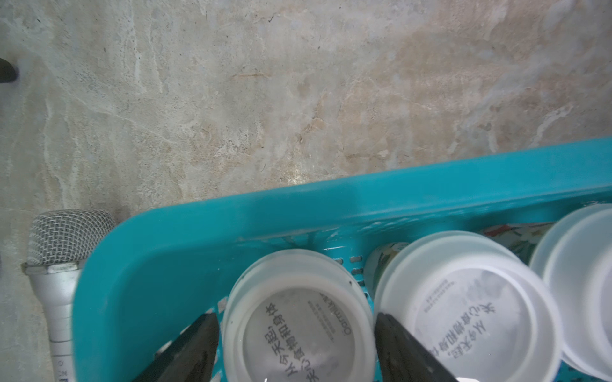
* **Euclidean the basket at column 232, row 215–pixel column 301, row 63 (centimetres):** 15
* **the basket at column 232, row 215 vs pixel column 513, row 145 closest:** basket at column 232, row 215
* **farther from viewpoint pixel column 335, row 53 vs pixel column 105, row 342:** pixel column 335, row 53
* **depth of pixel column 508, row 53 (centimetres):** 16
